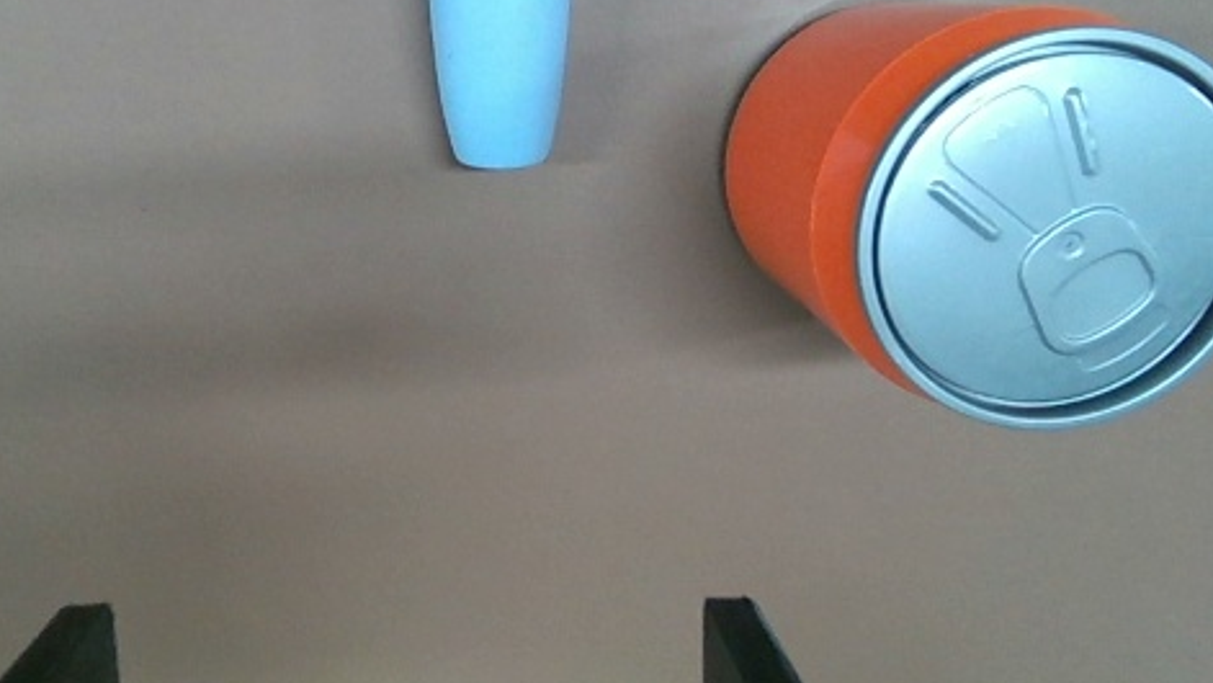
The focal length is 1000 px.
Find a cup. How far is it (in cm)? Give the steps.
Position in the image: (498, 14)
Opposite edges: (436, 65), (565, 65)
Size in the image = 565 - 436 = 129 px
True size ≈ 6.7 cm
Distance = focal length * true size / size in the image = 1000 * 6.7 / 129 = 51.9 cm
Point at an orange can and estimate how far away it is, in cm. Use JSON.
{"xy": [1013, 197], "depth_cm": 38.9}
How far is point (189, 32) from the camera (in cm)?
57.8
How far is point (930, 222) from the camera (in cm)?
39.3
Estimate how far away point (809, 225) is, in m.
0.433
